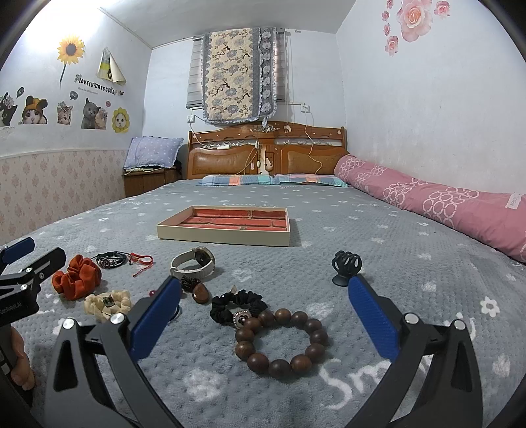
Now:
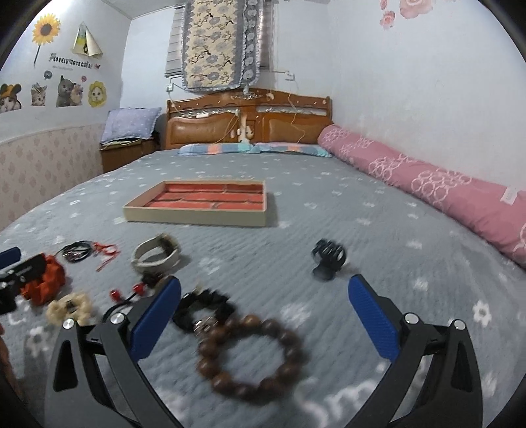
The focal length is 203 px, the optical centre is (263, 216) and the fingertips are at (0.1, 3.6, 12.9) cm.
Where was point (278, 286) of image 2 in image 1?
[303, 291]
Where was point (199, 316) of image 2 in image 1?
[235, 311]
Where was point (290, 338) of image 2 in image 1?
[316, 326]
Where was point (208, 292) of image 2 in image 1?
[244, 291]
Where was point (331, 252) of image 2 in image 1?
[348, 261]
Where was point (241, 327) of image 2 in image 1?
[273, 319]
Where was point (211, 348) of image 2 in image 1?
[247, 334]
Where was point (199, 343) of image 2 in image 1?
[236, 331]
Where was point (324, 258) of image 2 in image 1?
[342, 267]
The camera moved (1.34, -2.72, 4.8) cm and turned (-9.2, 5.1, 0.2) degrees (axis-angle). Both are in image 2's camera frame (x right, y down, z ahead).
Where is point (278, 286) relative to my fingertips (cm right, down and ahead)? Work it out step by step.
In image 1: (303, 291)
Lens distortion: too large to triangulate
Depth ≈ 24.9 cm
Right of the camera ≈ 1.9 cm
Down from the camera ≈ 9.0 cm
Offset = (right, down, depth) − fingertips = (1.9, 9.0, 24.9) − (0.1, 3.6, 12.9) = (1.8, 5.4, 12.0) cm
Between the fingers? no
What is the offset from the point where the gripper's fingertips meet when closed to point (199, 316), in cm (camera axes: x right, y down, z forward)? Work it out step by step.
In image 1: (235, 311)
Lens distortion: too large to triangulate
Depth ≈ 19.5 cm
Right of the camera ≈ -7.0 cm
Down from the camera ≈ 11.0 cm
Offset = (right, down, depth) − fingertips = (-7.0, 11.0, 19.5) − (0.1, 3.6, 12.9) = (-7.1, 7.4, 6.6) cm
Between the fingers? no
